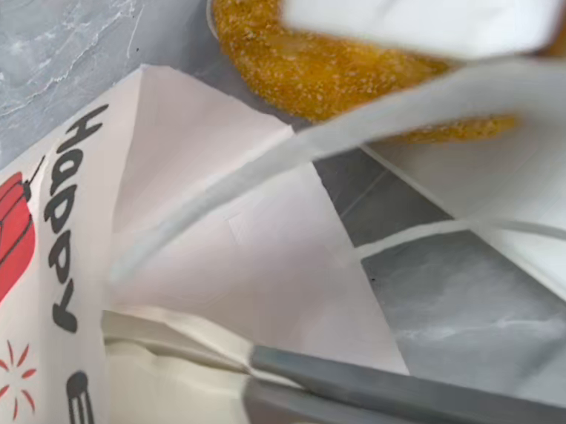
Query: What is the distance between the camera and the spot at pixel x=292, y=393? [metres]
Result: Its depth is about 0.126 m.
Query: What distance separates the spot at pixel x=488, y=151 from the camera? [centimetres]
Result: 28.4 cm, roughly.
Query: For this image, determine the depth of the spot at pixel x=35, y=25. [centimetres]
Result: The camera is 39.7 cm from the spot at pixel x=35, y=25.
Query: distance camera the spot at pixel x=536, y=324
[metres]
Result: It's about 0.264 m away.
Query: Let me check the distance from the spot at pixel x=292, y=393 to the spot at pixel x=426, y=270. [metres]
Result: Somewhere around 0.165 m.
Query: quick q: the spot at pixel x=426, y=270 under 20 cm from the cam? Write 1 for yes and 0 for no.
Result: 0
